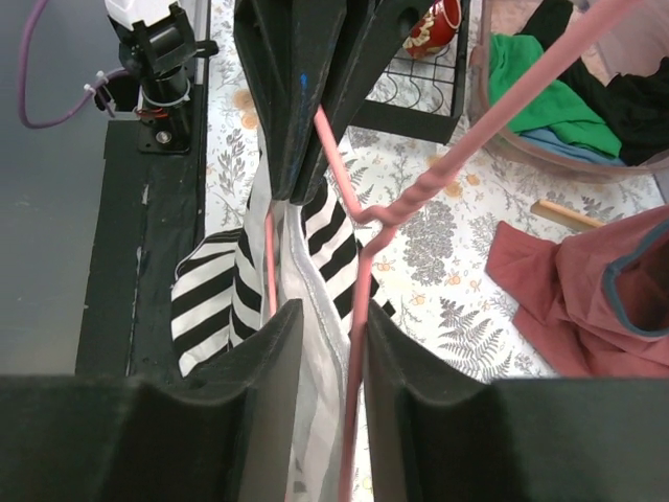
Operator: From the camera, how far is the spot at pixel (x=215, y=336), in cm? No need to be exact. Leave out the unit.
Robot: 46
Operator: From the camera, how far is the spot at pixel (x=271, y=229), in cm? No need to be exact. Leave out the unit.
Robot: 20
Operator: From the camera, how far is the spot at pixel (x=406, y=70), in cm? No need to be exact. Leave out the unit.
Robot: 64
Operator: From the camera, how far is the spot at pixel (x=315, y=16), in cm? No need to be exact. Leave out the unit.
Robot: 13
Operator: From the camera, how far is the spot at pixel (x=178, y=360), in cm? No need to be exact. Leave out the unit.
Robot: 45
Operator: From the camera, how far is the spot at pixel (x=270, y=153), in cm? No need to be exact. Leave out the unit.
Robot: 17
